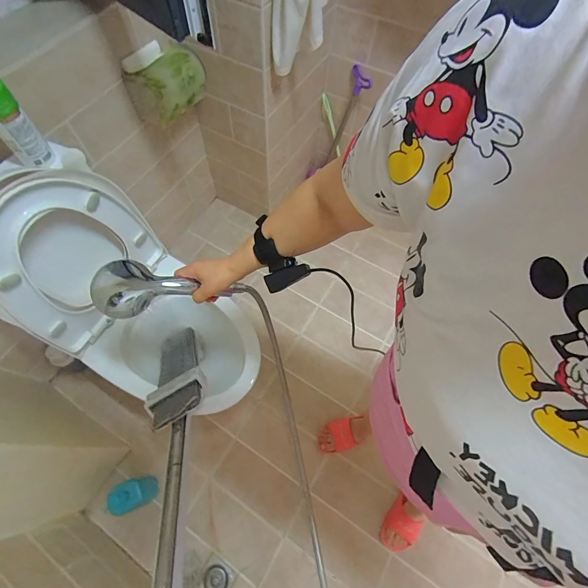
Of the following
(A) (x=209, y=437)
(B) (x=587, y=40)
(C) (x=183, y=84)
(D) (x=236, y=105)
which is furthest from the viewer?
(A) (x=209, y=437)

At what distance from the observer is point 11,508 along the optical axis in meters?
0.732

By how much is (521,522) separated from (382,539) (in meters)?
1.062

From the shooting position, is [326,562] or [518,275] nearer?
[518,275]

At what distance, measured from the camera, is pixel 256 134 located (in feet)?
3.664

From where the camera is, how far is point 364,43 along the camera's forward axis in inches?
45.27

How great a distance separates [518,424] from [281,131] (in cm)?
120.7

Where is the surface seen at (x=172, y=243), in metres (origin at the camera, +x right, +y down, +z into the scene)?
(-0.535, -0.223, 1.410)

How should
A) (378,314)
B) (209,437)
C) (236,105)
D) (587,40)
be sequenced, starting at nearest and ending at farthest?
(587,40)
(236,105)
(209,437)
(378,314)

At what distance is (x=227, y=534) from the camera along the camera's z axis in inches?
41.00

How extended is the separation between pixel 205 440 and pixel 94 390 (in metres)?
0.467

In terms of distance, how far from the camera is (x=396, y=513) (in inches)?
41.95

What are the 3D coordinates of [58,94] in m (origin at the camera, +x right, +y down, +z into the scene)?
(-0.556, -0.472, 0.730)

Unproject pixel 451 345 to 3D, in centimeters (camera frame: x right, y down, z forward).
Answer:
(10.6, 3.4, 23.4)

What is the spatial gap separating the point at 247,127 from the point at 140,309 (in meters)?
0.828

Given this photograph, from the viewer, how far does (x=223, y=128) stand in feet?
3.810

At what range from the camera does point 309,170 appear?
1.626 m

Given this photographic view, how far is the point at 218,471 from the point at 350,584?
1.652 feet

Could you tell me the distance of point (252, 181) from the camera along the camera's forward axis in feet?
4.403

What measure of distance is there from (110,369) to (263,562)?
742 mm

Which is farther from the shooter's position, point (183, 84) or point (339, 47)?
point (339, 47)

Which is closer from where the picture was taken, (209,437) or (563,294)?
(563,294)

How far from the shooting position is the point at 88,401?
3.852 feet
